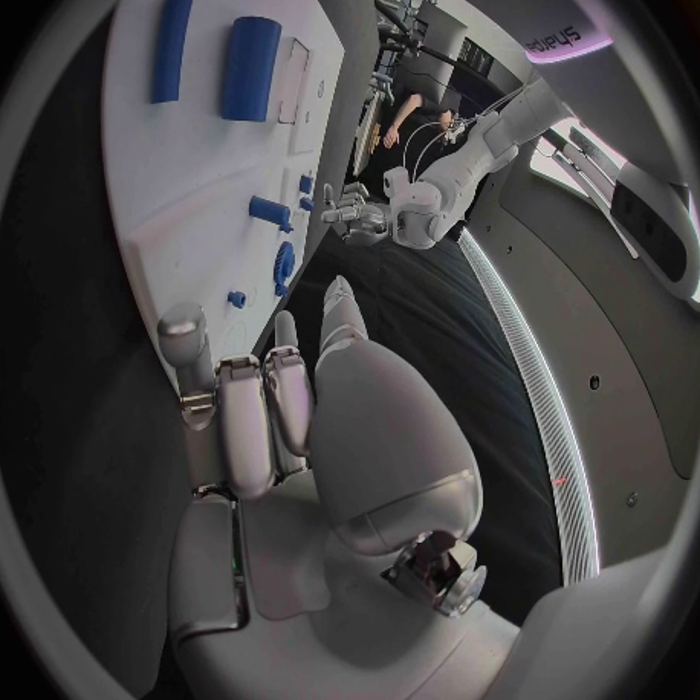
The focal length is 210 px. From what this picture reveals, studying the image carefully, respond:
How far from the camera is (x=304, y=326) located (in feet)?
2.671

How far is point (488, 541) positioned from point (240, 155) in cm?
107.3

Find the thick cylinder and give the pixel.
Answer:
(254, 69)

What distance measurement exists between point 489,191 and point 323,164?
375.3 cm

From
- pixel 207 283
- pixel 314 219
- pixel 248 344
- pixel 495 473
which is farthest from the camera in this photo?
pixel 495 473

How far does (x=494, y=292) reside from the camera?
2.109 metres

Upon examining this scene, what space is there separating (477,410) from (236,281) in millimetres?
1153

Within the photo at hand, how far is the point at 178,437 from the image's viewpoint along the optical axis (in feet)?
0.471

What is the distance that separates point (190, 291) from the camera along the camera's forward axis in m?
0.116

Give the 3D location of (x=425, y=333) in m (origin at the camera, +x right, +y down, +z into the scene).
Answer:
(0.442, -0.074, 1.156)

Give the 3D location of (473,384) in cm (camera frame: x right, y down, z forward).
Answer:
(71.5, 16.2, 106.9)

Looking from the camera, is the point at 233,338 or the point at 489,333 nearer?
the point at 233,338

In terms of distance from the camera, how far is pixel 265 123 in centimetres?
14.0

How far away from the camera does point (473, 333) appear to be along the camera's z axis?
1.433 metres

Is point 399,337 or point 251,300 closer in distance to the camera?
point 251,300

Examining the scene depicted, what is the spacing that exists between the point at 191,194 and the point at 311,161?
0.263 meters

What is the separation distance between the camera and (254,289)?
25.0 centimetres

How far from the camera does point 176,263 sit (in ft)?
0.314
